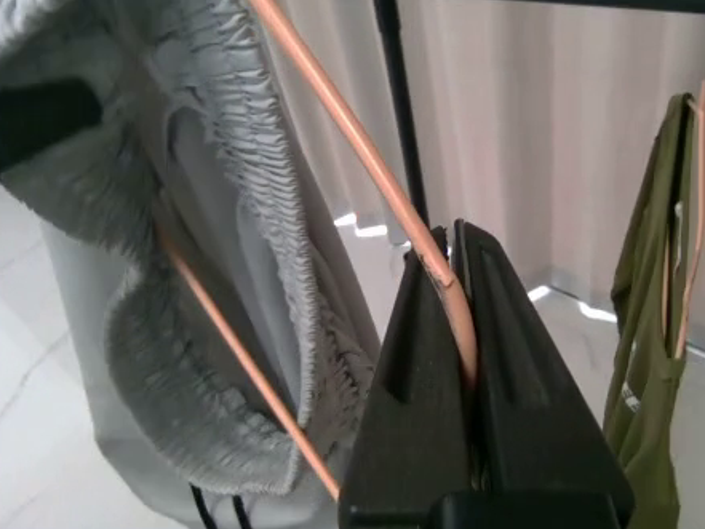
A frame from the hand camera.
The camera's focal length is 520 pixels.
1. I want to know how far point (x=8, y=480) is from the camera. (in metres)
1.640
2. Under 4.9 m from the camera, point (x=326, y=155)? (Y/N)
Y
